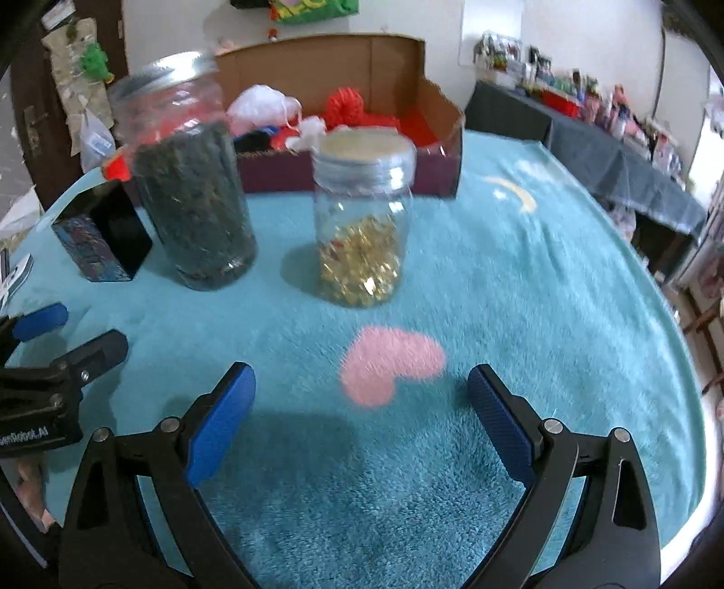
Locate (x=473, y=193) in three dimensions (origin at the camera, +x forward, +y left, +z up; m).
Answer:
(0.224, -0.102, 0.085)

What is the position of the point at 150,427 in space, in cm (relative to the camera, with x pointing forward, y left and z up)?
(9.3, 9.9, -6.5)

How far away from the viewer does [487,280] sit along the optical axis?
0.155 meters

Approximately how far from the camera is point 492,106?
797mm

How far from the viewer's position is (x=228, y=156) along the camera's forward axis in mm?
117

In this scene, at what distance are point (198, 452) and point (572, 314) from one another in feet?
0.641

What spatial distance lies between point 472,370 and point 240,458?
103 mm

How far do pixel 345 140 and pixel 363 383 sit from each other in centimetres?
10.0

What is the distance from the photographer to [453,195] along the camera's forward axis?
0.211 metres

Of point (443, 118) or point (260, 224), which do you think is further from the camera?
point (443, 118)

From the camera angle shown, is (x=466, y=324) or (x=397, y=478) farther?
(x=466, y=324)

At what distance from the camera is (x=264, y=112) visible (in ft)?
0.955

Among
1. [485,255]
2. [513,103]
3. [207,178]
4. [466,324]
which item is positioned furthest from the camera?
[513,103]

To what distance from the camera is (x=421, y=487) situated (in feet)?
0.277

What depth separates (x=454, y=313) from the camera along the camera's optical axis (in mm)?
139

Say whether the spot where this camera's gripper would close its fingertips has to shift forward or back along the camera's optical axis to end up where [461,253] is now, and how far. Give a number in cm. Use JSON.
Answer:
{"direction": "forward", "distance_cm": 4.1}

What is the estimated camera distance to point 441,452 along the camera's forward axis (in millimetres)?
93

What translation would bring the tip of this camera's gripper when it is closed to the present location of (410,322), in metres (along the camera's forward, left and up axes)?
(0.006, -0.024, 0.020)

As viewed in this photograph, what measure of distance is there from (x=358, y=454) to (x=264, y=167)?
19.8 centimetres

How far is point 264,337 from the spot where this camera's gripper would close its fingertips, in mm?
49

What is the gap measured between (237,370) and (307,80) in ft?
1.392

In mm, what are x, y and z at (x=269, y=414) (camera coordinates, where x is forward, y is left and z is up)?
(104, 38, -52)

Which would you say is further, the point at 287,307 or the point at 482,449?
the point at 287,307

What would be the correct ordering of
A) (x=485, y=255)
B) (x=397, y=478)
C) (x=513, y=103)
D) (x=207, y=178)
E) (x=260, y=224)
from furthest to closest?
1. (x=513, y=103)
2. (x=260, y=224)
3. (x=485, y=255)
4. (x=207, y=178)
5. (x=397, y=478)

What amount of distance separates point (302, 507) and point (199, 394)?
68mm

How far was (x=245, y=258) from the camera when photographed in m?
0.156

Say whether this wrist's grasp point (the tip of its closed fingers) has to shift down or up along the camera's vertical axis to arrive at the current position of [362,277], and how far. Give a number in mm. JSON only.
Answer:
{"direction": "up", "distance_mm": 42}
